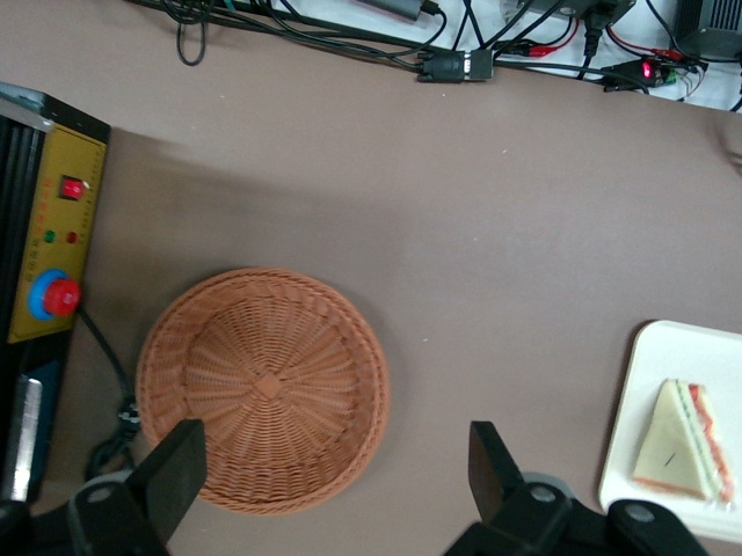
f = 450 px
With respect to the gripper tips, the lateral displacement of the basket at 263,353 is 123 mm to the left.
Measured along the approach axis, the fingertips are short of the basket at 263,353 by 384 mm.
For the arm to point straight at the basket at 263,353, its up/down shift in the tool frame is 99 mm down.
